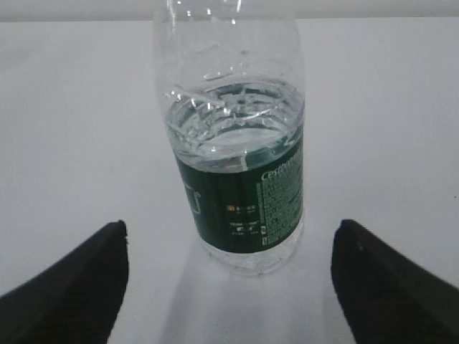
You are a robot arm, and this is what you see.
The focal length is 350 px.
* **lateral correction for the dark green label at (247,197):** right: 0.009m
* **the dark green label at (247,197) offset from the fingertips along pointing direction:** 0.025m
